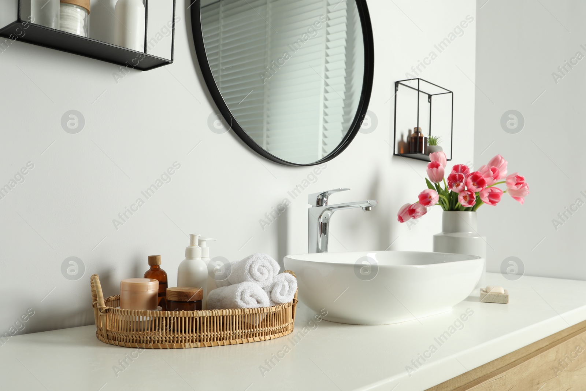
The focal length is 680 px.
Side to side, the width of the amber glass bottle @ (159, 277) is about four centimetres.
Side to side, the width of the white ceramic vase is about thirteen centimetres.
Side to side, the width of the white soap dispenser @ (193, 269) is about six centimetres.
The longest visible dimension of the wicker tray is thirty-two centimetres.
The distance from the camera to the amber glass bottle @ (159, 277) is one hundred twenty-five centimetres.
Of the white soap dispenser @ (193, 269) and the white ceramic vase, nearest the camera position is the white soap dispenser.
Measured from the camera, the farther of the pink tulip bouquet and the rolled white towel @ (238, 297) is the pink tulip bouquet.
